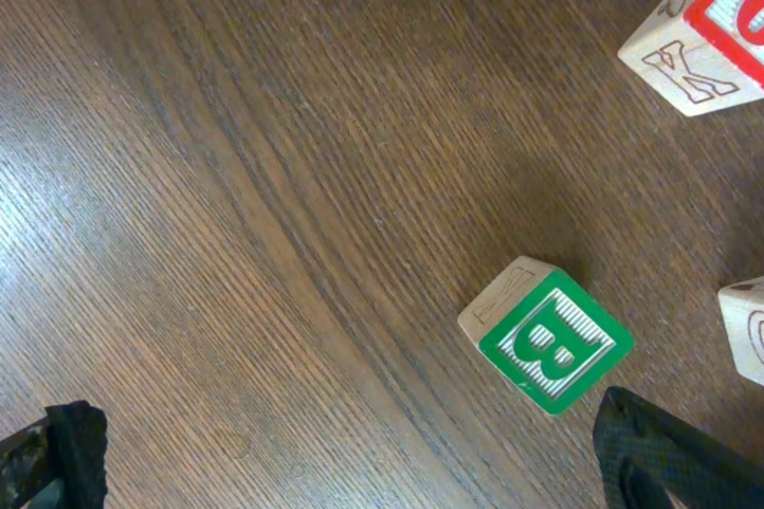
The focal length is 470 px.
Should the end effector go left or right so it's aligned with the cube at (756, 301)?
[1] right [2] left
[1]
Does the block at (711, 49) sit on the left-hand side of the gripper in this picture?
[1] No [2] Yes
[1]
Moving forward 7 cm along where it's aimed, does the hand stay short of the cube at (756, 301)?
[1] Yes [2] No
[2]
With 10 cm more along my pointing direction, would I still be short of the block at (711, 49)?
[1] Yes [2] No
[2]
How far is the block at (711, 49) from the tool's pointing line, up or down, in the wrist camera image?
[1] down 6.9 cm [2] up 6.9 cm
[2]
